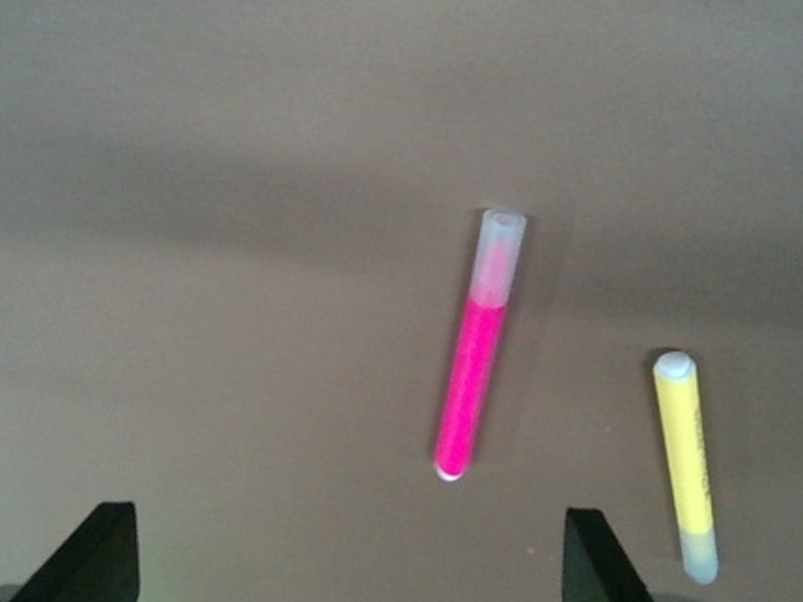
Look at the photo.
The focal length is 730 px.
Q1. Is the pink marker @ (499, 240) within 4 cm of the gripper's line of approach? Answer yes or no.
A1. no

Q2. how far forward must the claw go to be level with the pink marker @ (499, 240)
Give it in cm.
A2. 11 cm

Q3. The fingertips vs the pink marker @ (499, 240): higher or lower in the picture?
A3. lower

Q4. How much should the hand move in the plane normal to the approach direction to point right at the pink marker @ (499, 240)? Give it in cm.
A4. right: 5 cm; up: 7 cm

